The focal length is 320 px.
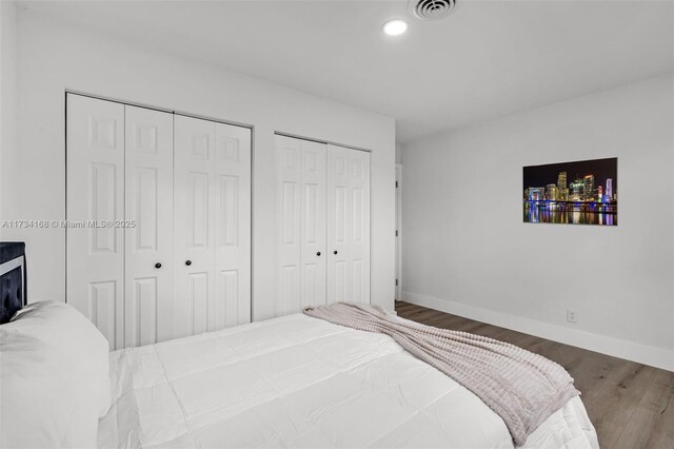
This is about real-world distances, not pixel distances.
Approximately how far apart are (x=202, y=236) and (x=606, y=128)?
393cm

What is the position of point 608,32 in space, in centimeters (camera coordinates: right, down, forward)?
(185, -131, 215)

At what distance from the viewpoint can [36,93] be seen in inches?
77.3

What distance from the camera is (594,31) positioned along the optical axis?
2139 millimetres

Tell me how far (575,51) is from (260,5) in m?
2.32

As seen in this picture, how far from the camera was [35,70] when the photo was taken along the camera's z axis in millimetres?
1965

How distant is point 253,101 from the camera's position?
2793mm

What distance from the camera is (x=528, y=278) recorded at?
370 centimetres

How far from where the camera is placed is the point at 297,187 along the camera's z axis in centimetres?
311

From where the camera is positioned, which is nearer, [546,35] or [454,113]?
[546,35]

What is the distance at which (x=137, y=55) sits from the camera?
2283mm

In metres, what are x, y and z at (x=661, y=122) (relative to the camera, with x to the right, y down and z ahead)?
(2.89, -0.90, 2.80)

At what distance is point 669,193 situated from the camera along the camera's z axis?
2766 mm

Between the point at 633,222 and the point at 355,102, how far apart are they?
292cm

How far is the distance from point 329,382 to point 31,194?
2.12 m

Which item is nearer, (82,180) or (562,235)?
(82,180)

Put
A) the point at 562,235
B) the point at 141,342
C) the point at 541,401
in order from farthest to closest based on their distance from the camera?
the point at 562,235, the point at 141,342, the point at 541,401

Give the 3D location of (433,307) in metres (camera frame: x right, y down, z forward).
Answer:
(1.43, 1.23, 4.69)

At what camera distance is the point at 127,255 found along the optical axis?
2.26 m

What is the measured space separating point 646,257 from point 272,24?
147 inches

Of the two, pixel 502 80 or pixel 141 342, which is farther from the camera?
pixel 502 80

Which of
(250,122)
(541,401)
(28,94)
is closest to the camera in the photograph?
(541,401)

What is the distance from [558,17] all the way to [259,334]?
2.78 meters
